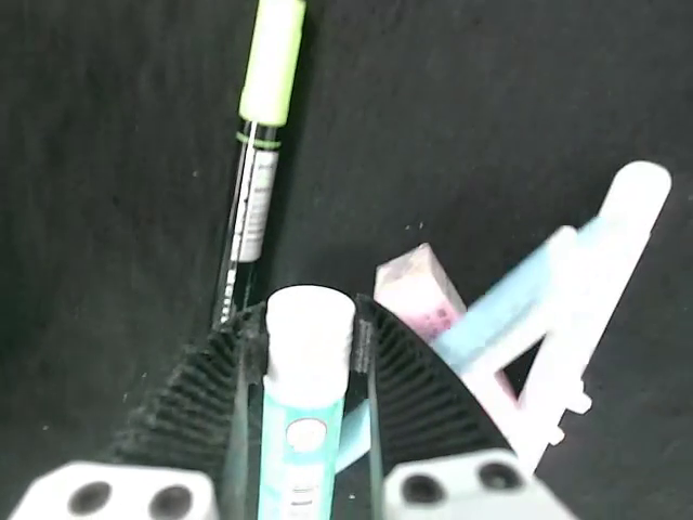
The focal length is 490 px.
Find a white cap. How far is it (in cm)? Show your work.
Pixel: (314, 367)
Edges: (302, 394), (313, 286)
Size in the image = √((313 − 302)² + (394 − 286)²) = 109 px
Real size ≈ 2.6 cm
Distance = focal length × real size ÷ size in the image = 490 × 2.6 ÷ 109 = 11.7 cm
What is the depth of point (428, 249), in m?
0.13
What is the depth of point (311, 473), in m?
0.13
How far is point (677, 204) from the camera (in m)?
0.12
